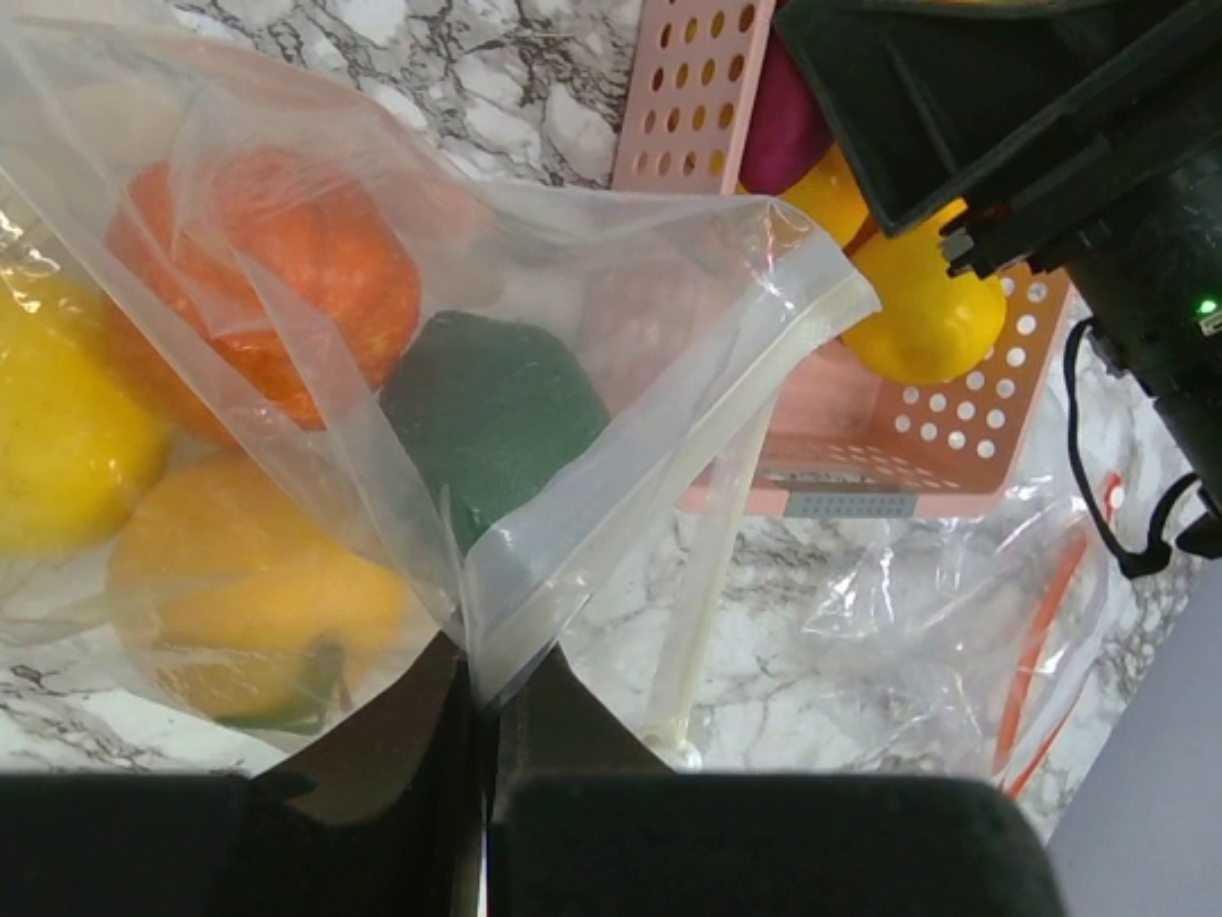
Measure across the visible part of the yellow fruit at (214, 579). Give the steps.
Actual span ≈ 7.5 cm
Edges: (134, 515), (354, 690)
Span in pixels = √((354 − 134)² + (690 − 515)²) = 281 px
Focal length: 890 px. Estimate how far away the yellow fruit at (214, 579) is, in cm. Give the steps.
Distance from the camera = focal length × actual span ÷ span in pixels = 890 × 7.5 ÷ 281 = 23.8 cm
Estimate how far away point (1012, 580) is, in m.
0.606
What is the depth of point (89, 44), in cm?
26.0
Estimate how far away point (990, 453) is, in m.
0.419
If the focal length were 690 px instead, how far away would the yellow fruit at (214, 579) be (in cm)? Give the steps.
Distance from the camera = focal length × actual span ÷ span in pixels = 690 × 7.5 ÷ 281 = 18.4 cm
